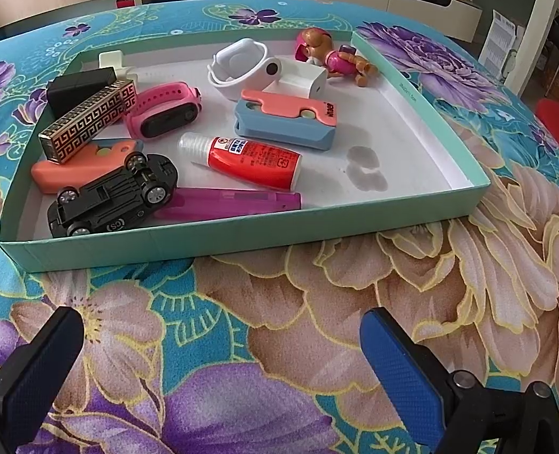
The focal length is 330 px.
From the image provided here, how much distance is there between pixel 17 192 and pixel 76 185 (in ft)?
0.13

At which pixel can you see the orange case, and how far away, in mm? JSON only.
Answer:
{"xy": [82, 168], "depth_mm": 164}

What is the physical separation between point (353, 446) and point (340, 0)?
155.8 centimetres

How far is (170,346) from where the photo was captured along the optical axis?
0.14 meters

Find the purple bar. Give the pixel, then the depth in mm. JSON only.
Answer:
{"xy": [237, 202], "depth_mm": 175}

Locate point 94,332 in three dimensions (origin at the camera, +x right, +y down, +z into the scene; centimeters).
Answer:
(-8.6, 5.2, 13.3)

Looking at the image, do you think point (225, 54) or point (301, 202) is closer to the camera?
point (301, 202)

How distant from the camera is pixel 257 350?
14.1cm

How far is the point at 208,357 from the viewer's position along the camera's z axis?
135mm

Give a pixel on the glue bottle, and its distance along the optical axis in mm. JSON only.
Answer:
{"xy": [248, 160], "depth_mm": 181}

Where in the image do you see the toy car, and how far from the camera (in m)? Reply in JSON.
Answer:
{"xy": [113, 194], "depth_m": 0.152}

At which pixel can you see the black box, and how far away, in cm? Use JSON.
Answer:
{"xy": [79, 87], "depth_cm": 18.6}

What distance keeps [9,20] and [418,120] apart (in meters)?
1.76

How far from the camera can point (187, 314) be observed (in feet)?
0.48

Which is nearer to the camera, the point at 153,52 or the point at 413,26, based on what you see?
the point at 153,52

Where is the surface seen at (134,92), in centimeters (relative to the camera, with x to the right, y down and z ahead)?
(-10.0, -9.7, 20.2)

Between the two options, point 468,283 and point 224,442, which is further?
point 468,283

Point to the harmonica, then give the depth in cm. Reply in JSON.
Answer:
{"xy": [89, 120], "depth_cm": 17.1}

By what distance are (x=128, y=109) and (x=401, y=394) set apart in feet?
0.74

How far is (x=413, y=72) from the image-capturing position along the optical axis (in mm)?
321

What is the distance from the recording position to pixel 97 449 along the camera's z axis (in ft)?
0.33

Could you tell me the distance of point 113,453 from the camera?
102mm

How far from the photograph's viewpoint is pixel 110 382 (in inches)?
4.75
